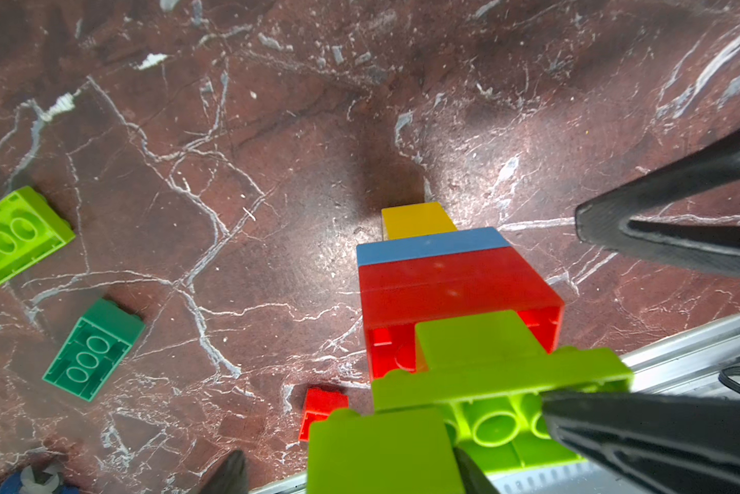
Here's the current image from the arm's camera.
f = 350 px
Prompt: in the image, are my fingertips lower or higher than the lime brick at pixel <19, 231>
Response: lower

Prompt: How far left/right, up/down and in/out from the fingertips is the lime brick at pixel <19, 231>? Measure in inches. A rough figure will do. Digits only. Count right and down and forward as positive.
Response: (-7, -1, 4)

